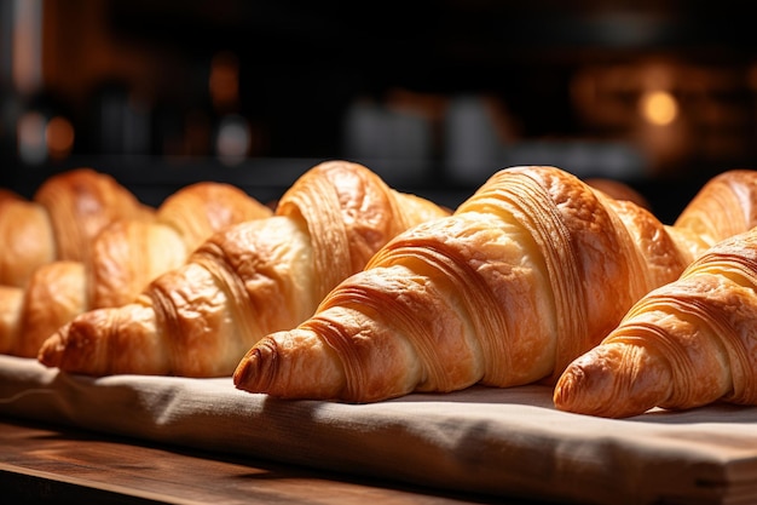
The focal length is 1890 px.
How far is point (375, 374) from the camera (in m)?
0.55
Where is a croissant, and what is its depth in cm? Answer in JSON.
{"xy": [477, 294], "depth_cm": 55.6}
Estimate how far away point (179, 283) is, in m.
0.62
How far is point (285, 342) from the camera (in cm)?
54.5
